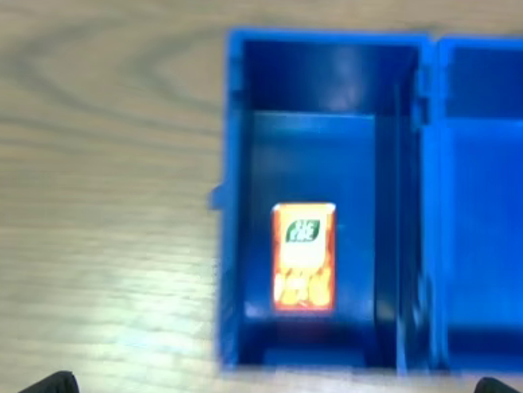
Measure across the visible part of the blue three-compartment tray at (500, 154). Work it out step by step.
Actual size ≈ 17.0 cm
Opposite edges: (456, 370), (466, 38)
Size in the image = sqrt((466 - 456)^2 + (370 - 38)^2) = 332 px
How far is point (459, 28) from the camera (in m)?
0.295
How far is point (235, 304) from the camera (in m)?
0.213
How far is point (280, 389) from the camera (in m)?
0.266
